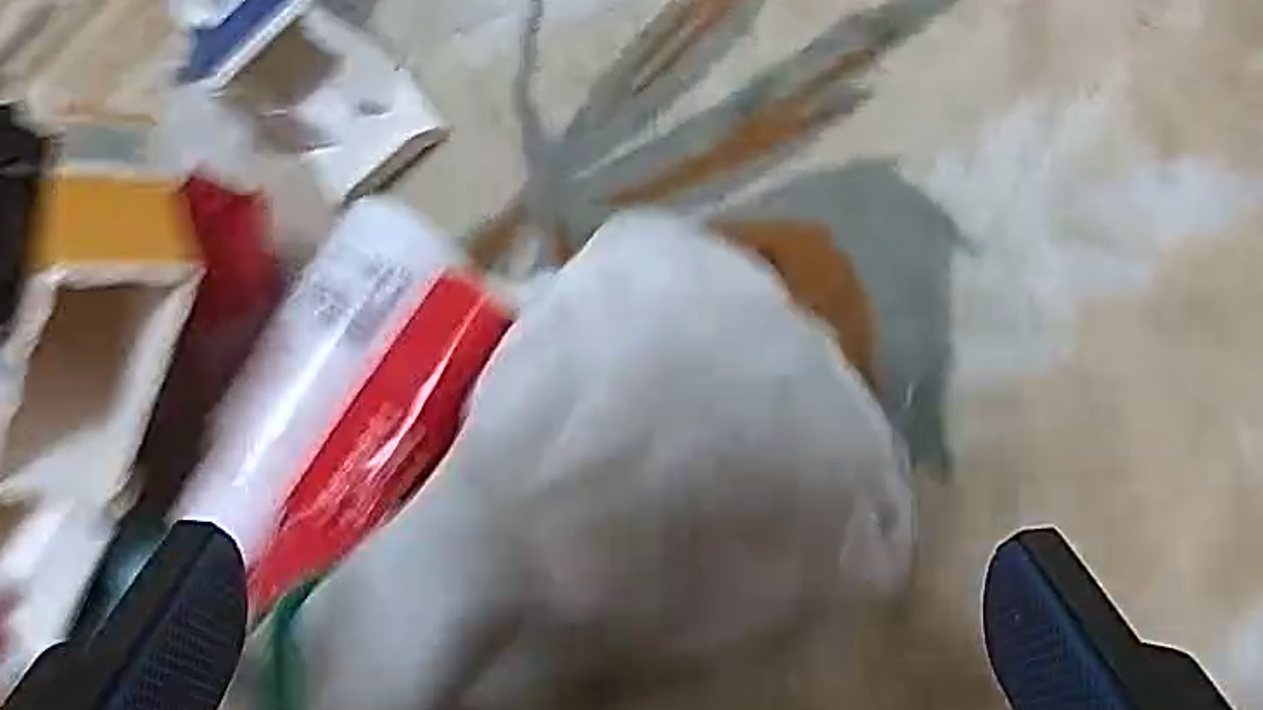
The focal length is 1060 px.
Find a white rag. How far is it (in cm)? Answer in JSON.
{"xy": [634, 519], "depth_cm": 14.1}
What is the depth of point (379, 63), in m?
0.274
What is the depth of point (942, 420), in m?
0.166
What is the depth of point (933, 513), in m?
0.159
